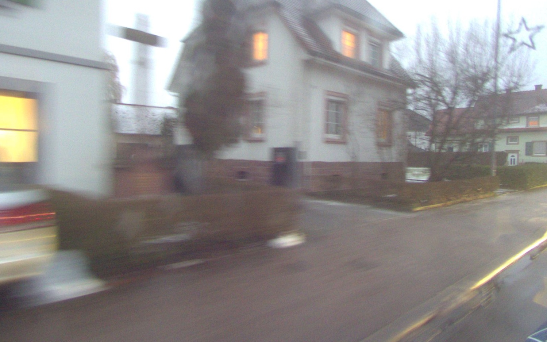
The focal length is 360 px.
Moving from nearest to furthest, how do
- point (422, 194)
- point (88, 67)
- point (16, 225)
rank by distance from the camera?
point (16, 225)
point (88, 67)
point (422, 194)

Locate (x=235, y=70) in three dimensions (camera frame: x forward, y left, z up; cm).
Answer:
(467, 50, 126)

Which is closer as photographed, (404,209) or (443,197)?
(404,209)

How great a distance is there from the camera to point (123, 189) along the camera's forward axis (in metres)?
6.83

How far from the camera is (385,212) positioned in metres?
8.96

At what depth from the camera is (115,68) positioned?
309 inches

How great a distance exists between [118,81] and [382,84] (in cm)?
1165

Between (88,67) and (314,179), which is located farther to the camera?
(314,179)

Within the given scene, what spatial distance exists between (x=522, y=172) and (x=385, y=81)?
26.9ft

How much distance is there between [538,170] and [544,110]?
3225 centimetres

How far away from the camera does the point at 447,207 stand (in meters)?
10.5

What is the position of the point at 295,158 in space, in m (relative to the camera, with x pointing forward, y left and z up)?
(12.55, -0.75, 0.40)

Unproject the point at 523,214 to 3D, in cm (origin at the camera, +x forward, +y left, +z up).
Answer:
(963, -629, -105)

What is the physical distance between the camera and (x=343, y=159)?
14.2m

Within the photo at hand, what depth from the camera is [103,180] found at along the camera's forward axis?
7887 millimetres

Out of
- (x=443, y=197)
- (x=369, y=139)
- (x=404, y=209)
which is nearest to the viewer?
(x=404, y=209)

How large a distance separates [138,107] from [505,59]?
1184 cm

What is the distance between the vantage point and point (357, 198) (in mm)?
10873

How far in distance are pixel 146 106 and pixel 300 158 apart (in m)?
6.33

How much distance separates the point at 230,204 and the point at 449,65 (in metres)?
11.1

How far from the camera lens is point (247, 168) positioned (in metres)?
14.4

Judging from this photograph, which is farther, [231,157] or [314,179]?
[231,157]

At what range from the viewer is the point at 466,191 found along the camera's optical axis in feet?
40.8
